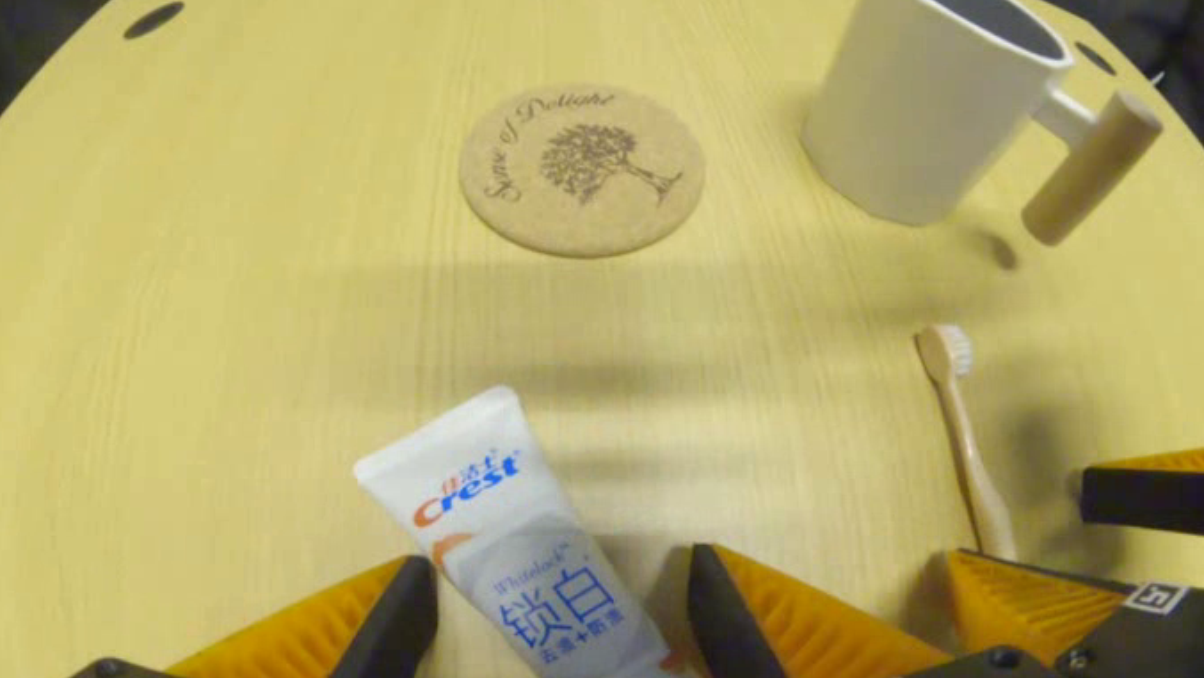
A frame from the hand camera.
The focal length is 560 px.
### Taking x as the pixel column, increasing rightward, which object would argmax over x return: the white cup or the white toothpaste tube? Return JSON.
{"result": "the white cup"}

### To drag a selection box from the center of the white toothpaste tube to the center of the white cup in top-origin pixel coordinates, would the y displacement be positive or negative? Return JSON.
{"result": "negative"}

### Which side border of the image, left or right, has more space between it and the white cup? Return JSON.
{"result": "left"}

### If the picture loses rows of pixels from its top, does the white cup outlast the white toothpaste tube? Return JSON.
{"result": "no"}

